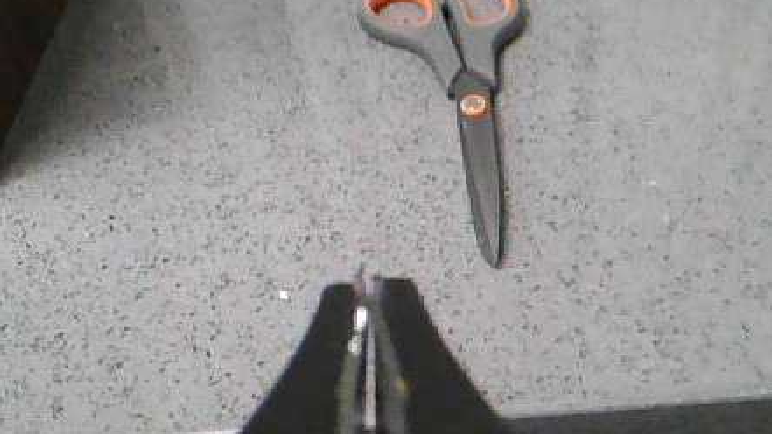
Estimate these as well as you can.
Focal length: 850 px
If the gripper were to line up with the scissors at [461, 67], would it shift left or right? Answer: Looks like right.
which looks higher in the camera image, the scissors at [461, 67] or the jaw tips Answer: In the camera image, the scissors at [461, 67] appears higher than the jaw tips.
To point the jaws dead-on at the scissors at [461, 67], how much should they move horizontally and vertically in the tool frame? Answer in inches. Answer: Move 1.7 inches to the right and 1.8 inches down.
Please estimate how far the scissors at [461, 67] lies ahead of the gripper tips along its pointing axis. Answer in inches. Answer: I'd say 10.4 inches.
